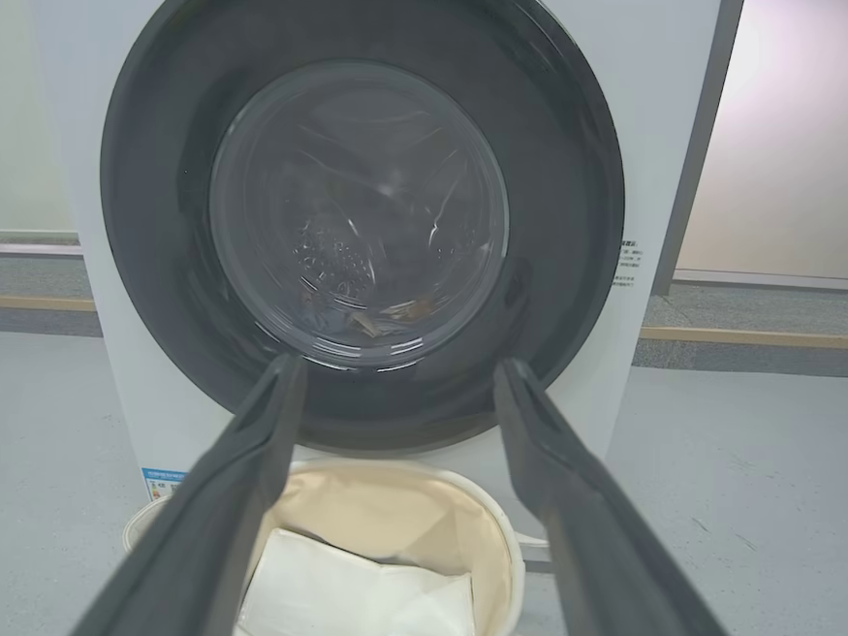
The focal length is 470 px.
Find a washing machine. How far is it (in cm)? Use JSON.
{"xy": [381, 160], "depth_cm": 46.0}
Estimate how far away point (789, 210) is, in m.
1.39
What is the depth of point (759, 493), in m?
0.84
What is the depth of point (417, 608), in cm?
52.2
